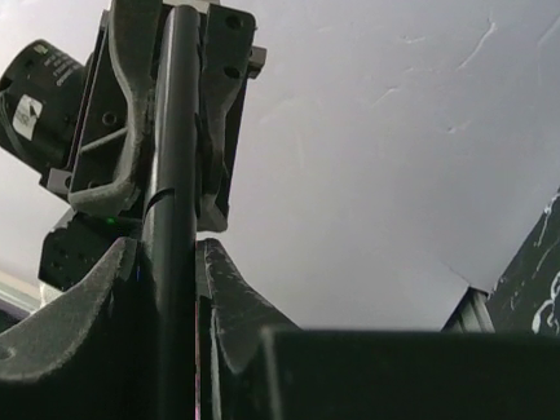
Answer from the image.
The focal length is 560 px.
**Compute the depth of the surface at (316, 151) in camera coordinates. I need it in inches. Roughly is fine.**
About 28 in

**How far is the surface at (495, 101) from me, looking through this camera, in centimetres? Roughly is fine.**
About 66 cm

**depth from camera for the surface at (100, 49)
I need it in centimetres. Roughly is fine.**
About 25 cm

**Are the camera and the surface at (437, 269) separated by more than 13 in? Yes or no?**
Yes

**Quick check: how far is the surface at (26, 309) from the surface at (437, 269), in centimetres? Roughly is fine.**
About 57 cm

